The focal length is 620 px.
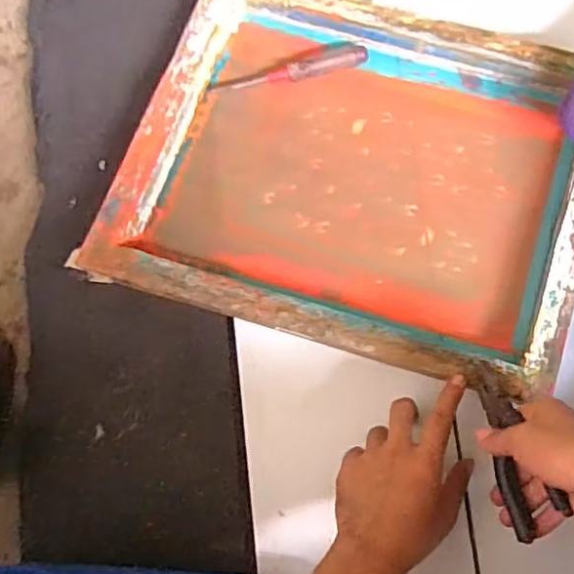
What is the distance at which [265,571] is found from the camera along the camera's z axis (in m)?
0.566

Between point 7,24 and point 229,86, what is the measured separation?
285 mm

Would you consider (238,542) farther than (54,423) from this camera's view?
No

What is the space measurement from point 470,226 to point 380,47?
0.742ft

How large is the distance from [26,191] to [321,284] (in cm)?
33.5

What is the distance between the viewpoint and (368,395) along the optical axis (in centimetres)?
59.2

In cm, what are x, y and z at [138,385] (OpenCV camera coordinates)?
(-13.8, 9.7, 64.5)

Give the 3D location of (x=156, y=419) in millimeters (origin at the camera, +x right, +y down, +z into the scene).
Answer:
(-119, 129, 634)

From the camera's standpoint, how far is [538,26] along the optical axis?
0.649 metres

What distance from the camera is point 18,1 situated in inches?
30.96

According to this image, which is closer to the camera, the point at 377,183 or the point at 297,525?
the point at 297,525

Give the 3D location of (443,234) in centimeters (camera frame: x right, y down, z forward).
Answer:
(16.4, -5.3, 61.7)

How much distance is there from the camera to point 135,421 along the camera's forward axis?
0.637 metres

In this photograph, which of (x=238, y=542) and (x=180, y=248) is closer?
(x=238, y=542)

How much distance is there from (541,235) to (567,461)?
27.1 centimetres

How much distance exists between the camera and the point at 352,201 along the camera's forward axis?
2.110 feet

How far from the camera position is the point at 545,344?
0.535m

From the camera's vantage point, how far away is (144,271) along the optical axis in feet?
2.053

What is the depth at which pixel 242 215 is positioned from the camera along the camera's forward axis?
653 millimetres

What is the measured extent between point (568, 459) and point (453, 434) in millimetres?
172

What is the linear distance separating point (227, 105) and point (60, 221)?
0.696ft
